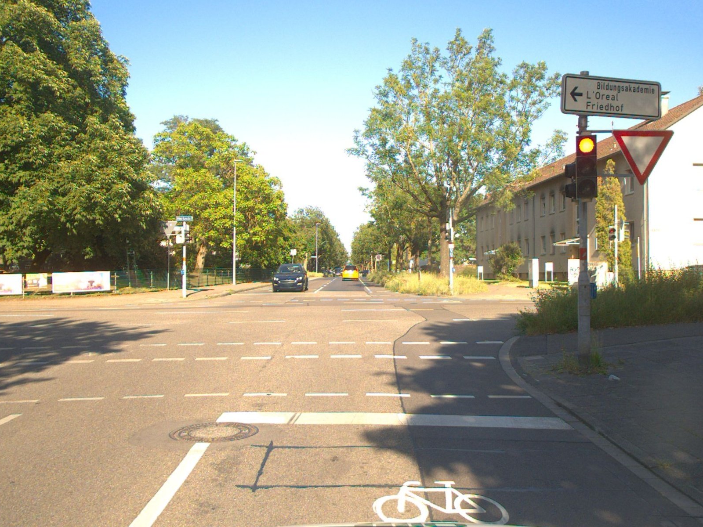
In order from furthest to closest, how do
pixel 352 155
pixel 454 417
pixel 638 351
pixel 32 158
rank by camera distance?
pixel 352 155, pixel 32 158, pixel 638 351, pixel 454 417

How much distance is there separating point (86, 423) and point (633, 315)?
35.7ft

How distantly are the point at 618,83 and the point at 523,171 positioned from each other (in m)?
32.7

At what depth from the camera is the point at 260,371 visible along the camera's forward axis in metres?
9.88

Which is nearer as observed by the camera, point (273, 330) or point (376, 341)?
point (376, 341)

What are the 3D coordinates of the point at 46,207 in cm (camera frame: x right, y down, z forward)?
(-1191, -210, 2812)

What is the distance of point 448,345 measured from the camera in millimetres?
12737

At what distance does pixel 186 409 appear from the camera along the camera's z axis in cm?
730

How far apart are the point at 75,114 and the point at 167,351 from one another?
23860 millimetres

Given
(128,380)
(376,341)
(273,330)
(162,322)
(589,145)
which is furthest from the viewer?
(589,145)

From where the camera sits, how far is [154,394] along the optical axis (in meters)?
8.43

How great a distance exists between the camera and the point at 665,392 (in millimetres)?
7834

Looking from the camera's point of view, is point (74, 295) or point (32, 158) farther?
point (74, 295)

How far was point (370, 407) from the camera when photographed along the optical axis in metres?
7.55

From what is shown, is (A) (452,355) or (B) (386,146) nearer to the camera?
(A) (452,355)

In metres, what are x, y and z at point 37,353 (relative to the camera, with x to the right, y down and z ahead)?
(-5.50, 1.50, 12.61)

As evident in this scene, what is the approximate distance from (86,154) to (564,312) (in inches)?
935

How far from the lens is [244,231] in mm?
54928

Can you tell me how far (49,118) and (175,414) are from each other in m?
26.3

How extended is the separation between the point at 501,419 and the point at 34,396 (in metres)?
5.48

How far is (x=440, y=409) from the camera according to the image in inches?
290

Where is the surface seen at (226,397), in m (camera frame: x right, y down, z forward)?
(-1.41, 1.44, 8.03)

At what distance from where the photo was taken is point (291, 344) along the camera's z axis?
43.2 feet
